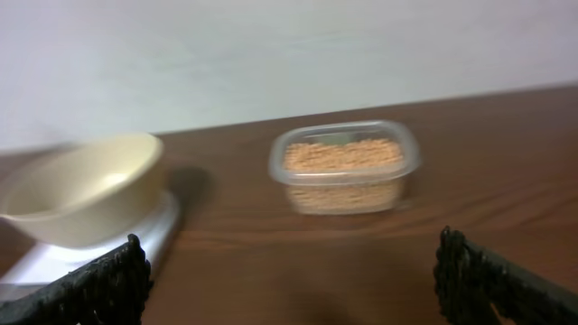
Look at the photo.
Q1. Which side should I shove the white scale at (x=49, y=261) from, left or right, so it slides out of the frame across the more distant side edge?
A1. left

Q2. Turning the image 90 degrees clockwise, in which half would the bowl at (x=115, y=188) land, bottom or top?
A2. top

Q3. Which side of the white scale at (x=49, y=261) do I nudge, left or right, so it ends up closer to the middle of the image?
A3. left

